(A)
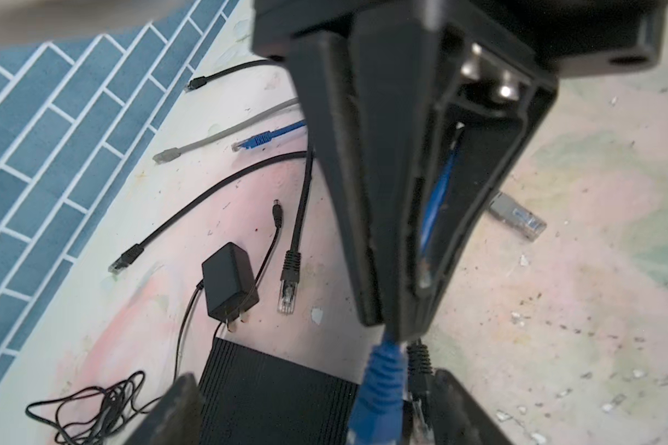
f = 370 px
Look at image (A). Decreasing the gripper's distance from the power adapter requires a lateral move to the left.
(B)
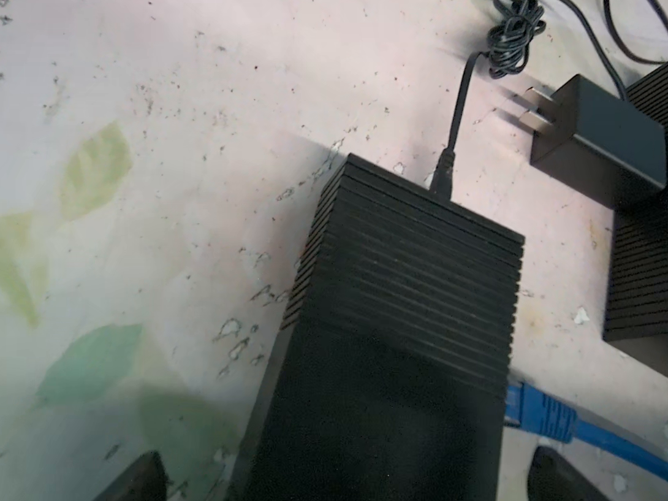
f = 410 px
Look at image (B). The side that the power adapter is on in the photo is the right.
